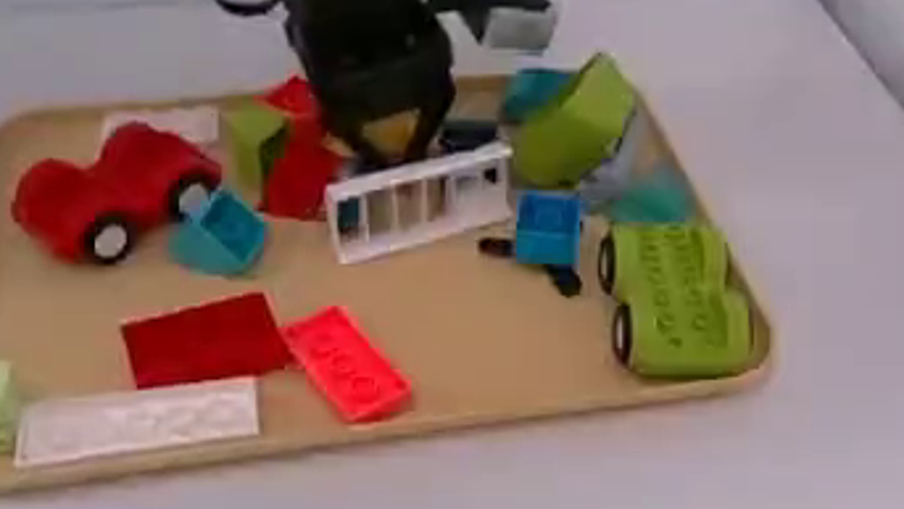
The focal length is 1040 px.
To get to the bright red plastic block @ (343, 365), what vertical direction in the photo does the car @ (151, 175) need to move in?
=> down
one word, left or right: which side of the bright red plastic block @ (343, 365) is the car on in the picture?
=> left
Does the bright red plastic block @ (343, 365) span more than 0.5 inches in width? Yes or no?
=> yes
